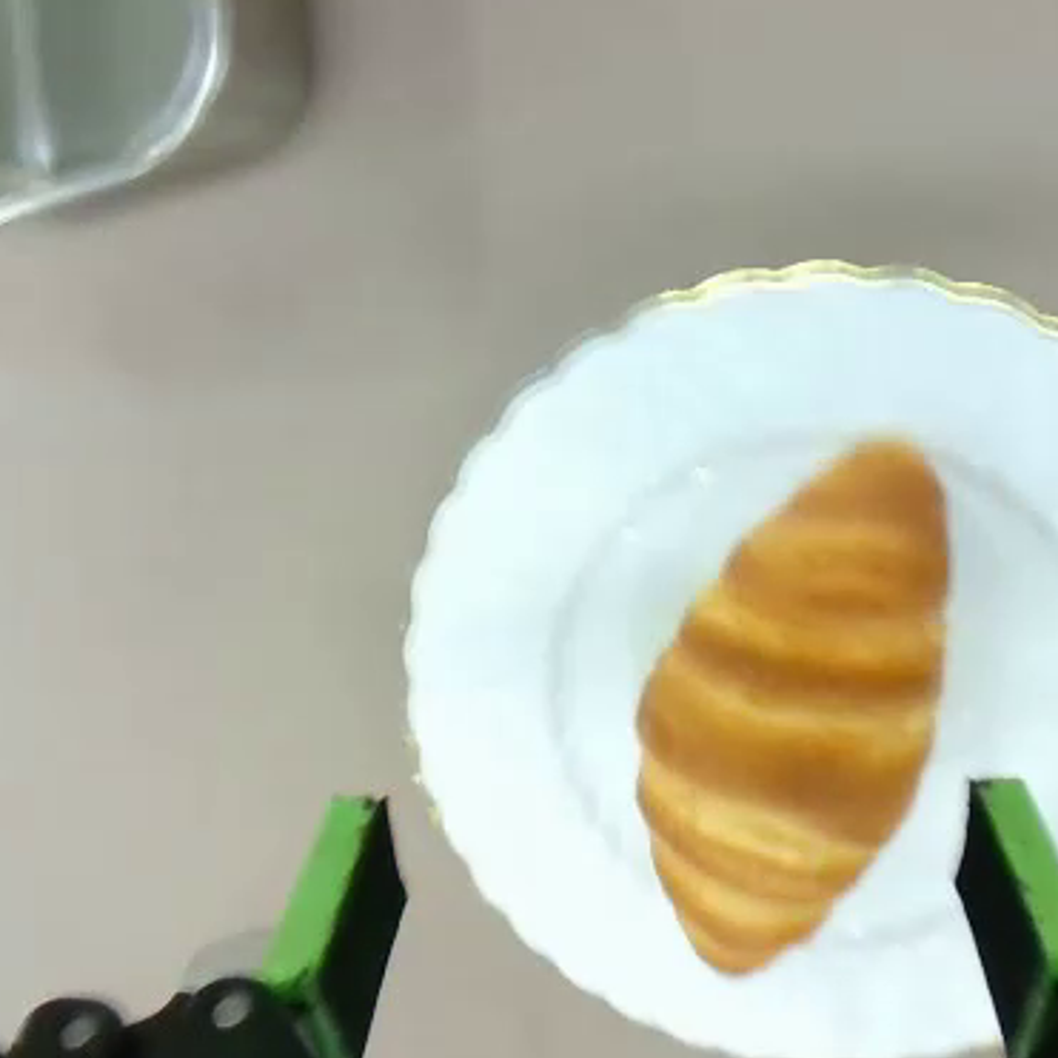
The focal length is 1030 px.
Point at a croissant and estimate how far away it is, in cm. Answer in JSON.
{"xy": [797, 697], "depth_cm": 21.7}
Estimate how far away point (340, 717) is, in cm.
29.7
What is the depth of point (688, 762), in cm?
22.7
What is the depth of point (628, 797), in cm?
27.2
